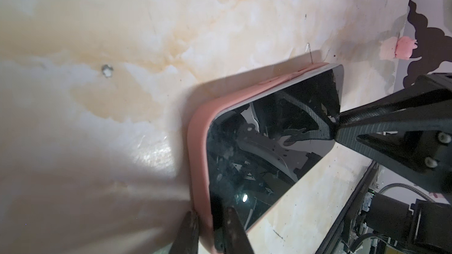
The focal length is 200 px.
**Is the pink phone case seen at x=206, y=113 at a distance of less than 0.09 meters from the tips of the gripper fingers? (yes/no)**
Yes

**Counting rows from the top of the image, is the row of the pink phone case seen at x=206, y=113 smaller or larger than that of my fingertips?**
Smaller

